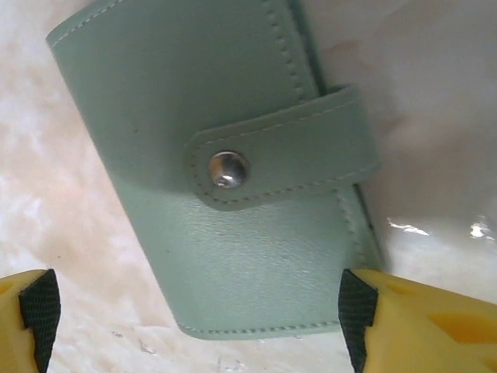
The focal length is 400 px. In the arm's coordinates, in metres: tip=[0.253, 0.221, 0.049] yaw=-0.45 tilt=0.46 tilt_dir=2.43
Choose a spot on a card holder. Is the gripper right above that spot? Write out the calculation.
Card holder: at (217, 146)
Where the gripper would land: (231, 242)
Gap right in the image ≈ -0.005 m
Gap up in the image ≈ 0.028 m
Image right, in the arm's axes = (cos(yaw), sin(yaw)) = (cos(-0.45), sin(-0.45)) = (0.900, -0.435)
Image up, in the arm's axes = (-sin(yaw), cos(yaw)) = (0.435, 0.900)
Move = gap right × image right + gap up × image up = -0.005 × (0.900, -0.435) + 0.028 × (0.435, 0.900) = (0.008, 0.027) m
Target = tip + move = (0.253, 0.221) + (0.008, 0.027) = (0.261, 0.248) m
Length of the move = √(0.008² + 0.027²) = 0.028 m
Lined up (within 0.02 m)? 0.028 ≥ 0.02, so no
